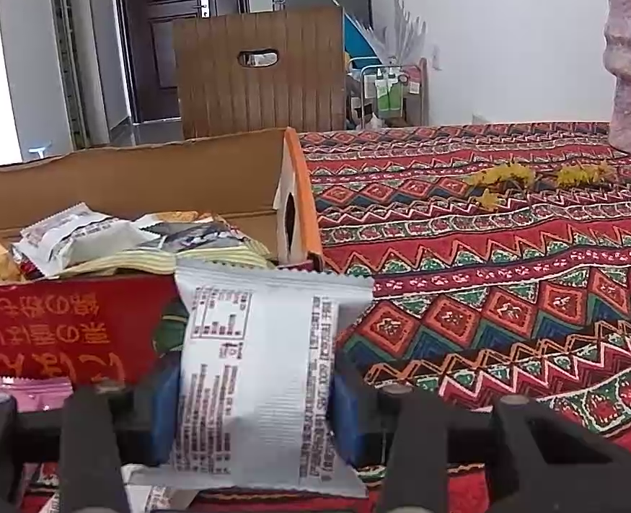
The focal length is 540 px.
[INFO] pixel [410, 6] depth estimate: 206 cm
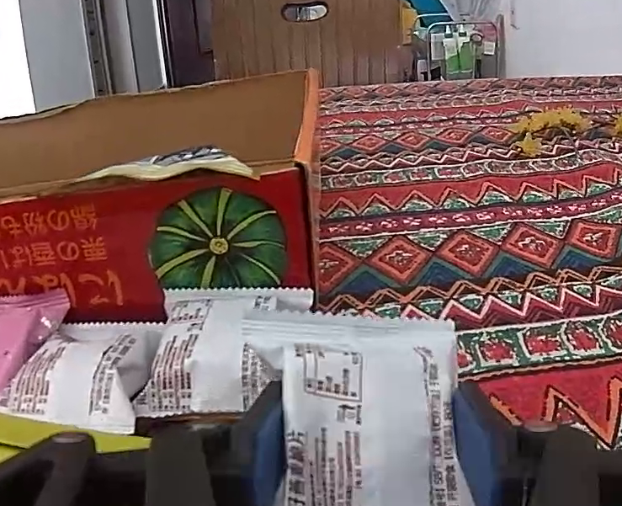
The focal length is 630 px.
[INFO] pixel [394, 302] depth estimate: 28 cm
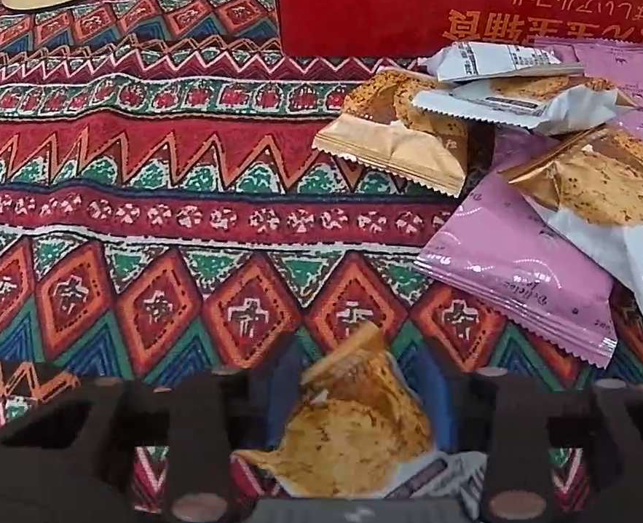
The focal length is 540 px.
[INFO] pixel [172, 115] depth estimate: 26 cm
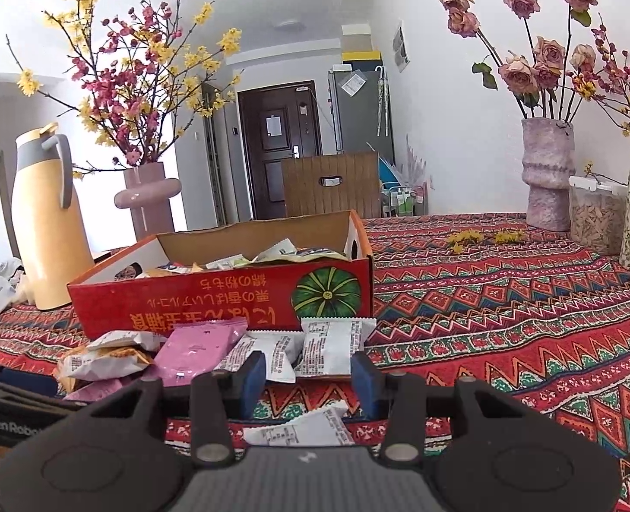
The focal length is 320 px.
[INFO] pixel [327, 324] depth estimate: 25 cm
